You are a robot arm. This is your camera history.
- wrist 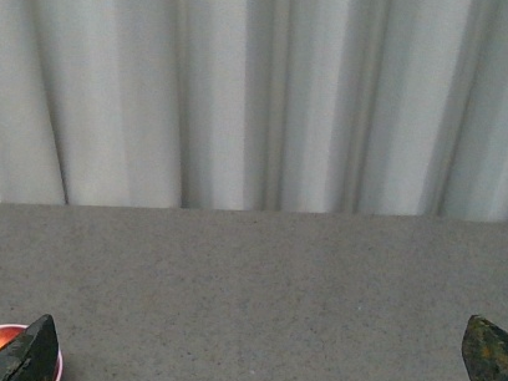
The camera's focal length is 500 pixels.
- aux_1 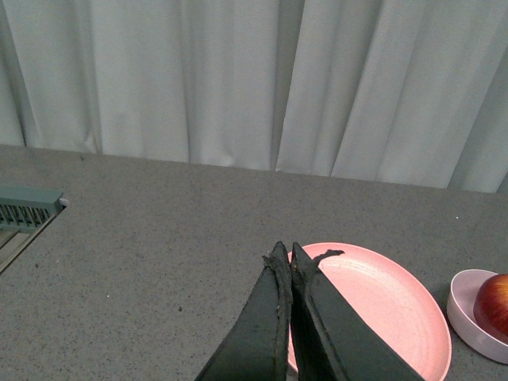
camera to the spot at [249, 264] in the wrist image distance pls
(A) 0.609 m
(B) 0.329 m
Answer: A
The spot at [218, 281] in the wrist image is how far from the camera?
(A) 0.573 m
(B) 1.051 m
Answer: A
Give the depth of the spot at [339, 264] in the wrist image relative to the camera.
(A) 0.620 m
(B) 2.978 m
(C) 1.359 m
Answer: A
